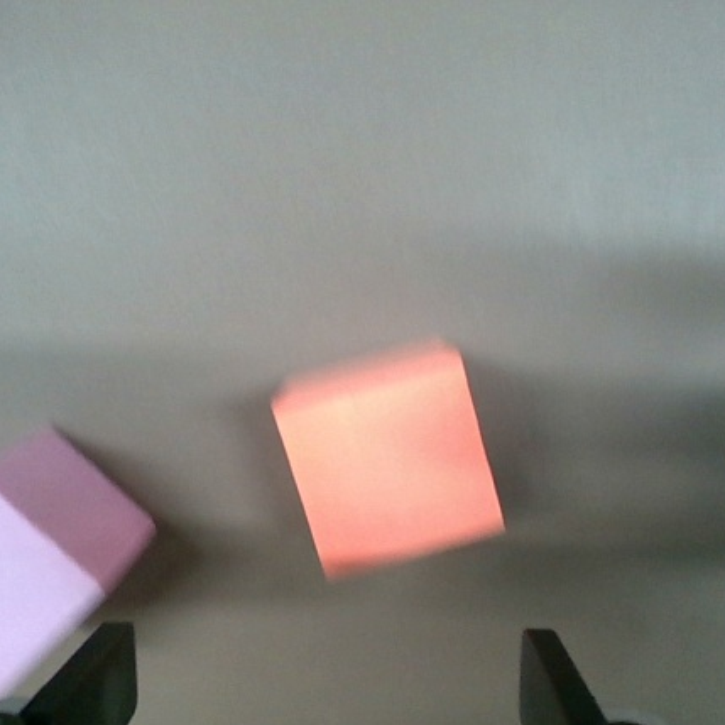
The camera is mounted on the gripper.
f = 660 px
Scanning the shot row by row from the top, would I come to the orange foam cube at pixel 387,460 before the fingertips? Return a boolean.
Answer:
True
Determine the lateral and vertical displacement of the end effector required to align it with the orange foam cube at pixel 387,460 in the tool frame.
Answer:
2cm right and 4cm up
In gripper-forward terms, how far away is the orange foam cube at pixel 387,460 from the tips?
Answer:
5cm
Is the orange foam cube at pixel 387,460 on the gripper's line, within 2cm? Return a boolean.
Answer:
False
